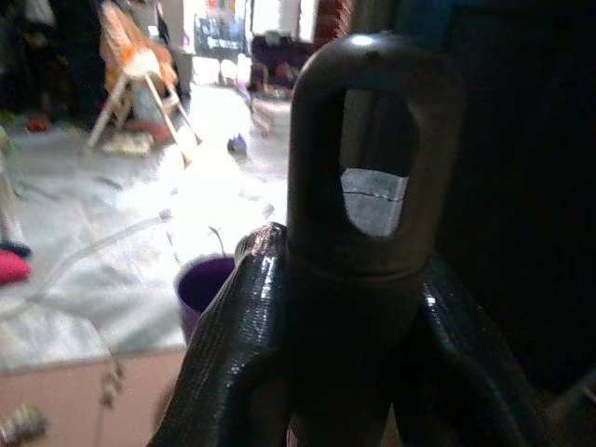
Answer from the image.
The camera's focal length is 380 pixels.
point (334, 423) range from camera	7.3 centimeters.
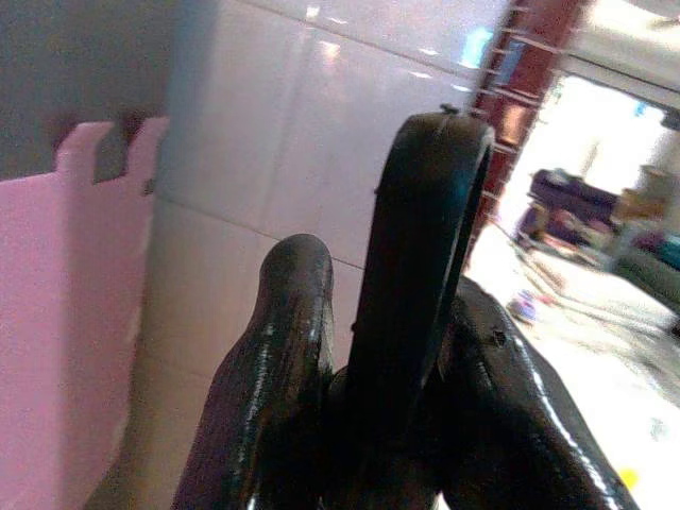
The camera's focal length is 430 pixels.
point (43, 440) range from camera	31.0 centimeters.
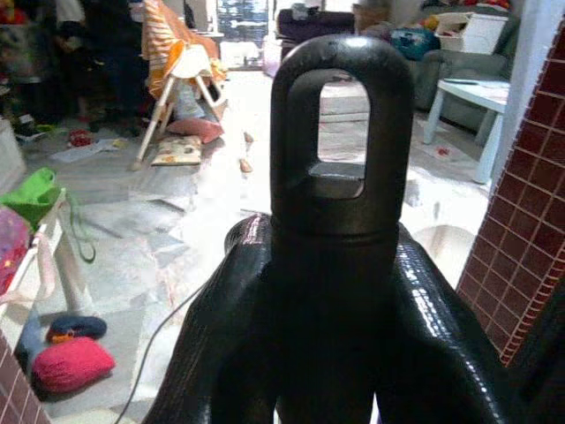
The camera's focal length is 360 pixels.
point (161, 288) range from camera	120.4 centimeters.
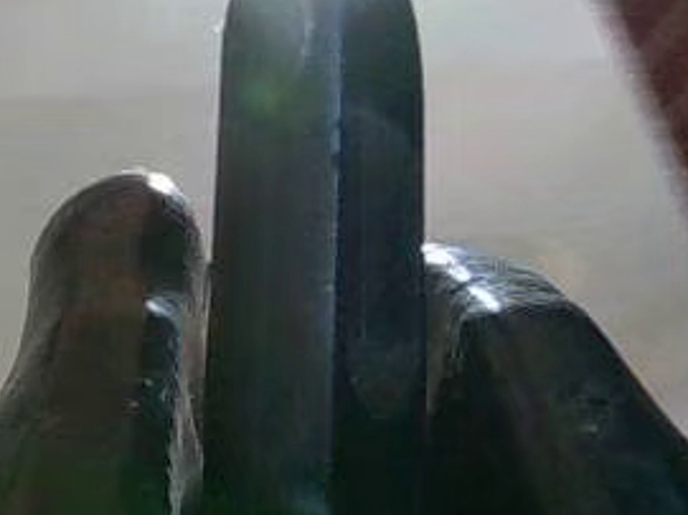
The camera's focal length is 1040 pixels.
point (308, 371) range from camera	7.8 centimeters.
